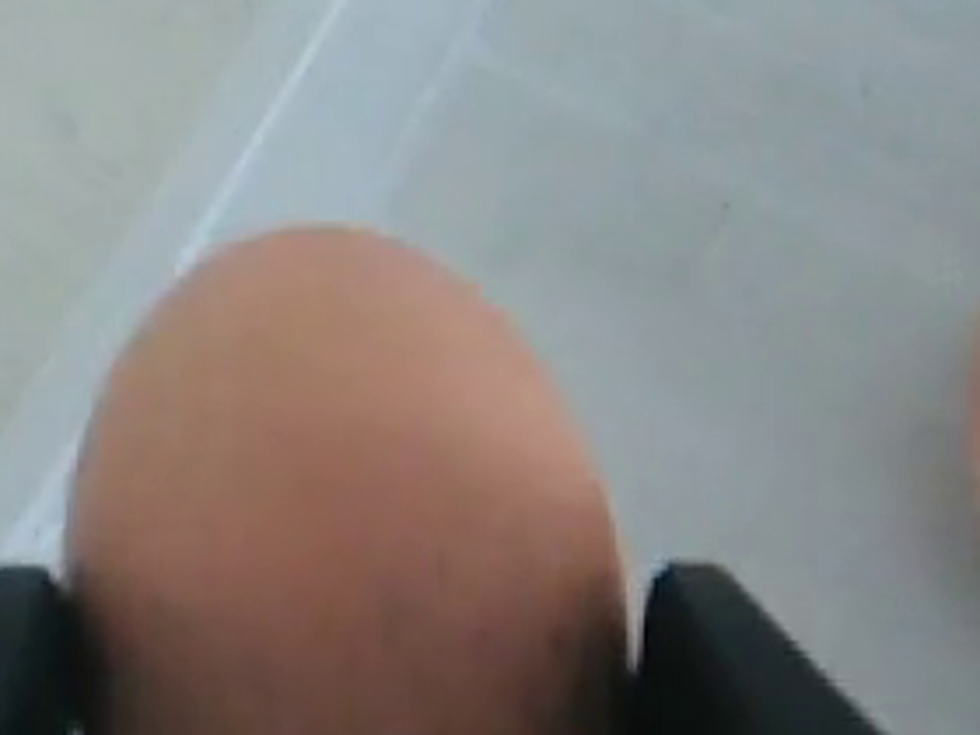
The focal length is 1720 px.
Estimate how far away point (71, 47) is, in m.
0.30
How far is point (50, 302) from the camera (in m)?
0.29
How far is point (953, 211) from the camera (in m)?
0.27
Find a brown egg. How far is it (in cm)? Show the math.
Pixel: (344, 551)
Edges: (87, 659), (623, 603)
Apparent span = √((623 − 87)² + (659 − 603)²) = 539 px
Real span ≈ 3.5 cm
Depth = focal length × real span / apparent span = 1720 × 3.5 / 539 = 11.2 cm
